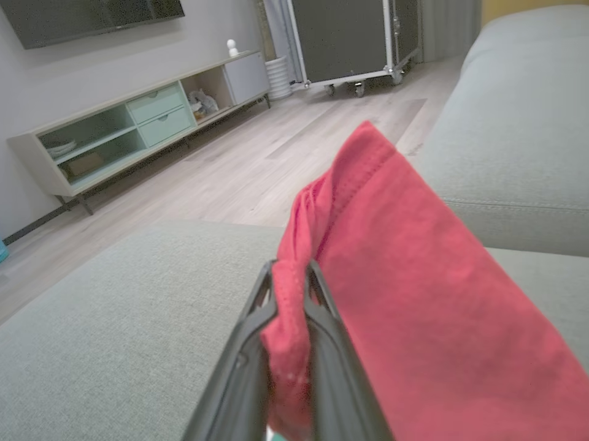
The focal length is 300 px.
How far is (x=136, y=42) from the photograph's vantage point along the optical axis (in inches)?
84.79

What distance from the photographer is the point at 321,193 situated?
11.7 cm

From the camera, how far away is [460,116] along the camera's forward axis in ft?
2.103

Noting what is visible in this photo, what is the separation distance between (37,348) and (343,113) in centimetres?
217.8

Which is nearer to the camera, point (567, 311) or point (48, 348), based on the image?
point (567, 311)

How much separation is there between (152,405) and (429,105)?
6.714ft

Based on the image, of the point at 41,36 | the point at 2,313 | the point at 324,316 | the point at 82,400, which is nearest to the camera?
the point at 324,316

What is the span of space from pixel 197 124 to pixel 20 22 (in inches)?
42.51

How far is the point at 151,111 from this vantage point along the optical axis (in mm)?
1943

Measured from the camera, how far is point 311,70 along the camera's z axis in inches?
98.01

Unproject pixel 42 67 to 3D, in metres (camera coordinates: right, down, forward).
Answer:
(-1.451, -0.887, 1.714)

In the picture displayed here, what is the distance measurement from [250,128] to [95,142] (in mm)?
1117

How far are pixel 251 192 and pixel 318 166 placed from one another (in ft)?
1.153

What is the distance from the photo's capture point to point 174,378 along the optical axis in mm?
227

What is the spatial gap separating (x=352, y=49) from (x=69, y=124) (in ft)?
6.235

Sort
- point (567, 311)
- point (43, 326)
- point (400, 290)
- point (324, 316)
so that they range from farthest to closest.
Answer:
point (43, 326) → point (567, 311) → point (400, 290) → point (324, 316)

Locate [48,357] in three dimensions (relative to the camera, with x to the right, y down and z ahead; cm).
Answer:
(-25.2, 14.0, 28.6)

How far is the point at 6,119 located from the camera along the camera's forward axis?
1597 millimetres

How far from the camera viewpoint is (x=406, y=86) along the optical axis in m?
2.396

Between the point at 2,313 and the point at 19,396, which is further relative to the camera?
the point at 2,313

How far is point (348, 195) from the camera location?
12.1 centimetres

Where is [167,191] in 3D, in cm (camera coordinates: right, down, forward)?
(-72.7, -16.5, 172.1)
